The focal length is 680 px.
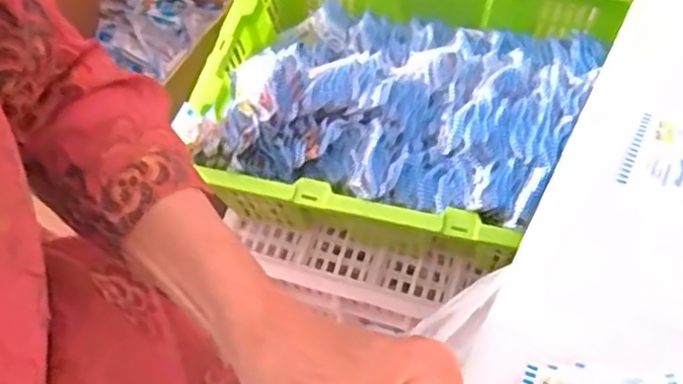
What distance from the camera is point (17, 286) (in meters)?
0.259

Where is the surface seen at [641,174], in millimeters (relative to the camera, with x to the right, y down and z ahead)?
(200, -11, 450)

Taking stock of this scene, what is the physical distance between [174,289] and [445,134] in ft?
1.505

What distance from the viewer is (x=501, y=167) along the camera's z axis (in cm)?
69.5

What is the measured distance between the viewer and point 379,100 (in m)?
0.732

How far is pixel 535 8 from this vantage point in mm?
825

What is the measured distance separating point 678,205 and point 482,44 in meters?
0.447

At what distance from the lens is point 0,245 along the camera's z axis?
0.255 m

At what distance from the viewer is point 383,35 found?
2.866 feet

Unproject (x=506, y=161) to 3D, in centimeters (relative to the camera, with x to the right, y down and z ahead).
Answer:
(17.0, -3.1, 69.7)

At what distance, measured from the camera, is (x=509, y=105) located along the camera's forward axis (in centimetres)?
73.0

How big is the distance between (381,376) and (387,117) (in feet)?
1.625

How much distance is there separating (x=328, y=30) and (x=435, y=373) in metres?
0.668

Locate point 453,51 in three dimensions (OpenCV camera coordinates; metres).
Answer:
(0.130, -0.163, 0.783)

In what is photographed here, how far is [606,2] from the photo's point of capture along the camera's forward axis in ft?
2.627

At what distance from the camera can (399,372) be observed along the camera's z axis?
0.259 metres
